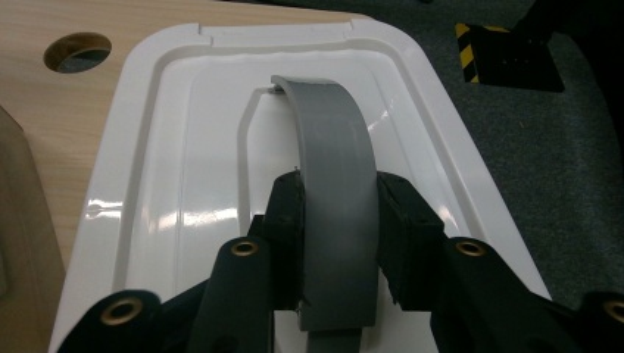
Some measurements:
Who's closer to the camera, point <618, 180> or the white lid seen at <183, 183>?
The white lid seen at <183, 183>.

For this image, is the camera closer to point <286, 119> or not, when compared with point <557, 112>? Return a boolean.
True

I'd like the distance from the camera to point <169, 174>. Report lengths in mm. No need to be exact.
192 millimetres.

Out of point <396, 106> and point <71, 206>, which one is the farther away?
Point <396, 106>.

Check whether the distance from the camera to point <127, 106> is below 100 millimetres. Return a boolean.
False

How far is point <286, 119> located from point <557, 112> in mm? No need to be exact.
1221 millimetres.

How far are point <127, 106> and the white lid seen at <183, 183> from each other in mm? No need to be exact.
67 millimetres.

